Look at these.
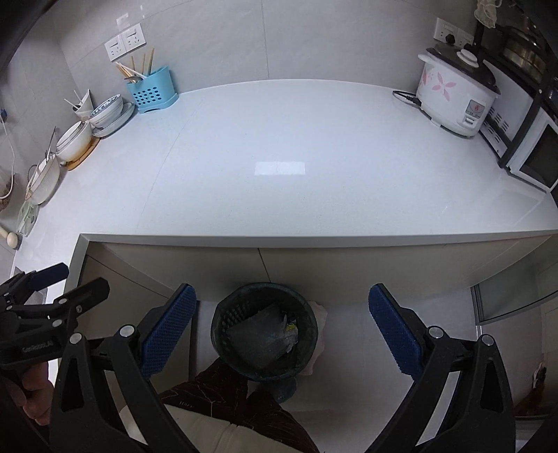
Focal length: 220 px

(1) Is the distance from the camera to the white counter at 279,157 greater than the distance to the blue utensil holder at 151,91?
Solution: nope
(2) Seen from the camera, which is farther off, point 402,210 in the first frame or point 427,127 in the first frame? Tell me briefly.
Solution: Point 427,127 in the first frame is further.
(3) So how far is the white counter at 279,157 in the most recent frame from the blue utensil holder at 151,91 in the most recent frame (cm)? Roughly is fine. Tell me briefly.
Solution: Straight line: 52 centimeters.
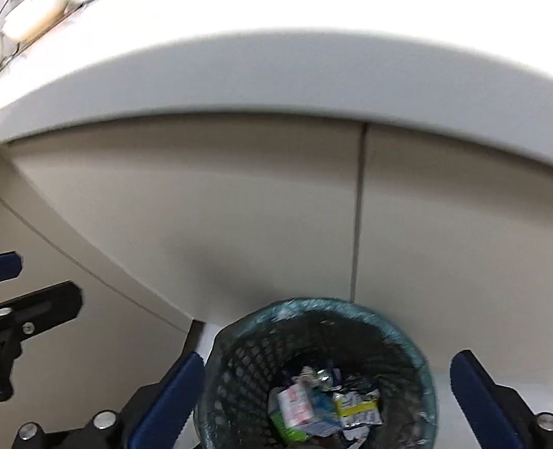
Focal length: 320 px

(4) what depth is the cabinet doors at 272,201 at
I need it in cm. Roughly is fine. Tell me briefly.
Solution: 23 centimeters.
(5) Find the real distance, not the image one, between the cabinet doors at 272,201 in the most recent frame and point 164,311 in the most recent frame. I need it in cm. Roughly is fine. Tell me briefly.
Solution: It comes to 60 centimeters.
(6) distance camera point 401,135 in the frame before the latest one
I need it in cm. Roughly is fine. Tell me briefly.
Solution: 41 centimeters, roughly.
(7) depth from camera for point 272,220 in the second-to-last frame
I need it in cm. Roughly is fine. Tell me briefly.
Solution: Close to 31 centimeters.
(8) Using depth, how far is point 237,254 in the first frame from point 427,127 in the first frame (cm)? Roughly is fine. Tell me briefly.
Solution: ~58 centimeters
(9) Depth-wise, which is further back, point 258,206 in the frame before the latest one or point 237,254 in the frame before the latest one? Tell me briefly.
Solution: I'd go with point 237,254 in the frame before the latest one.
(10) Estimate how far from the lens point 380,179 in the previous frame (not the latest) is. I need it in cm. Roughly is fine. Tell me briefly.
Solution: Maybe 34 centimeters.
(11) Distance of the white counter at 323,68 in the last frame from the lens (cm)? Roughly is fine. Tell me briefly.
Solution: Looks like 10 centimeters.
